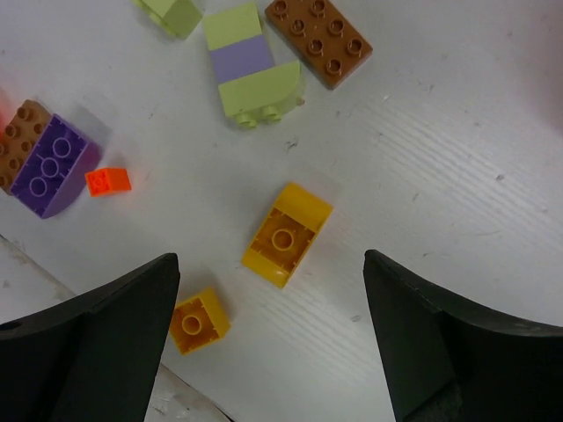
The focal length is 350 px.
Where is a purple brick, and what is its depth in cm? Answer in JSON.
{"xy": [49, 182], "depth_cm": 23.0}
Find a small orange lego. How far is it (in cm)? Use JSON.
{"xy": [104, 180], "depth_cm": 22.3}
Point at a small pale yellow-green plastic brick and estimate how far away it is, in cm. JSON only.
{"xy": [266, 94], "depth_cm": 19.2}
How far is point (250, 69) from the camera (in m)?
0.192
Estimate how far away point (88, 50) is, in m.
0.238
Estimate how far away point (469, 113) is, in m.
0.206
